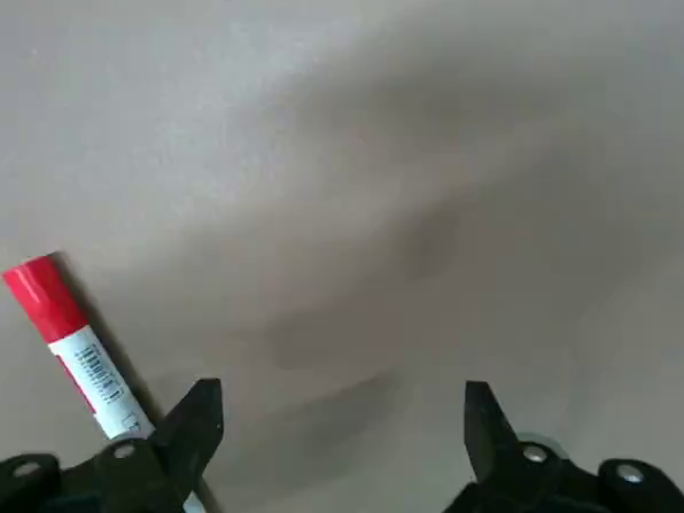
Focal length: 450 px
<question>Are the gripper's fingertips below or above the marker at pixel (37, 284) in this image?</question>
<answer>below</answer>
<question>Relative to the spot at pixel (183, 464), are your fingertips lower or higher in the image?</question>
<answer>higher</answer>
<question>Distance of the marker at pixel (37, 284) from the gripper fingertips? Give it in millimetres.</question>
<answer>118mm</answer>
